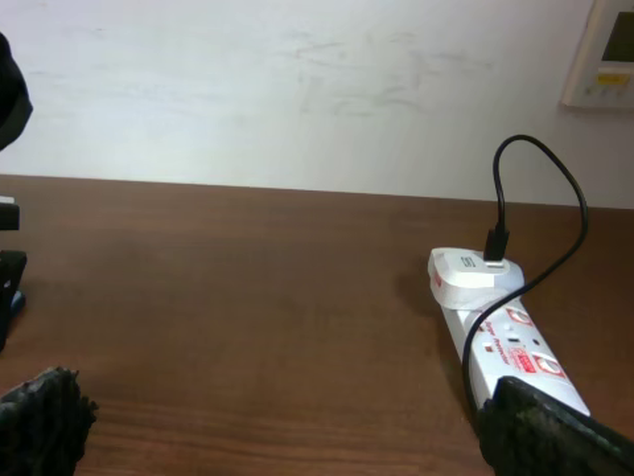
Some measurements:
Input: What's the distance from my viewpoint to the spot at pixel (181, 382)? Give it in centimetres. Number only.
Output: 30.5
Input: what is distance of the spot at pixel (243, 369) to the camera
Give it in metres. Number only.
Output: 0.322
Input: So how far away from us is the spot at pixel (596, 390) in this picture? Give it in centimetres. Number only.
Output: 33.5
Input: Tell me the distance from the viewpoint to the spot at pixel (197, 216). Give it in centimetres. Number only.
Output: 53.7
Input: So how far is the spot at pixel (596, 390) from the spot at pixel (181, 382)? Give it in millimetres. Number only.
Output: 310
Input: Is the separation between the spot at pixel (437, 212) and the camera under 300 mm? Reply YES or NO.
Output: NO
